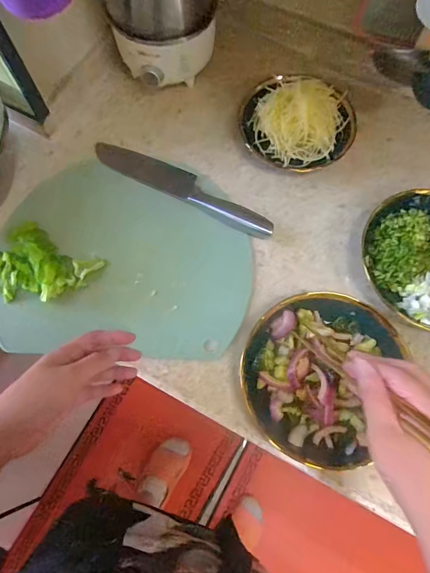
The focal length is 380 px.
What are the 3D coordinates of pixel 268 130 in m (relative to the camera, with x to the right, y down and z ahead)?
(0.078, -0.225, 0.556)

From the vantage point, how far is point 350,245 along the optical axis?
54.2 centimetres

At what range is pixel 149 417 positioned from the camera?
1.220m

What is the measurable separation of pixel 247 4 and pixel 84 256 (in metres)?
0.474

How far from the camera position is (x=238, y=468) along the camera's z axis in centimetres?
116.6

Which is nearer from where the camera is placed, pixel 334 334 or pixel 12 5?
pixel 12 5

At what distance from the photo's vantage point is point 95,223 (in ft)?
1.737

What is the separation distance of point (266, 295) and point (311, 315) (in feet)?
0.217

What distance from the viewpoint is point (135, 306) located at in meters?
0.492

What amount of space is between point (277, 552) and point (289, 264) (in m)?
0.917

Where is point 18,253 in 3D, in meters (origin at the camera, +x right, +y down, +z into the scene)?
(-0.254, -0.042, 0.496)

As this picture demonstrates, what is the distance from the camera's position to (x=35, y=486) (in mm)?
1046

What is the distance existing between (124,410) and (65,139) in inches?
34.97

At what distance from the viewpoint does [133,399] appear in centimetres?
123.3

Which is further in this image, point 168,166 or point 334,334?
point 168,166

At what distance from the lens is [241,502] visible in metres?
1.089

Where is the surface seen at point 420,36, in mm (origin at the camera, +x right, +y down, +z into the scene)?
(265, -322, 495)

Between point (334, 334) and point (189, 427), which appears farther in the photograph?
point (189, 427)

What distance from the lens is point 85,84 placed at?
1.839 feet

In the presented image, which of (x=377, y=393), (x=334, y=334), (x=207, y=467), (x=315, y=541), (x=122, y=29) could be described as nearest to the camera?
(x=377, y=393)

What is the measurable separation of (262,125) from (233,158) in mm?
63

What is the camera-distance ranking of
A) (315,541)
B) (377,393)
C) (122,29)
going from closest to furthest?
1. (377,393)
2. (122,29)
3. (315,541)

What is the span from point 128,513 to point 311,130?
62.2 cm
